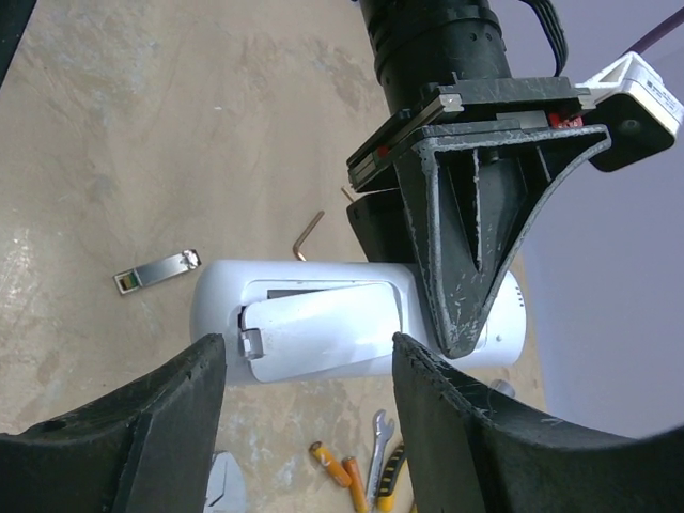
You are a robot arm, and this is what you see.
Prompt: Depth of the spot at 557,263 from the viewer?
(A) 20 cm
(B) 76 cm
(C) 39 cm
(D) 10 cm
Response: (B) 76 cm

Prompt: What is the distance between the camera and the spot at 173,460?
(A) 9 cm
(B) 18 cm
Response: (A) 9 cm

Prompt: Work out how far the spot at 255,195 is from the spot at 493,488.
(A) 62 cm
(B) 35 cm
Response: (B) 35 cm

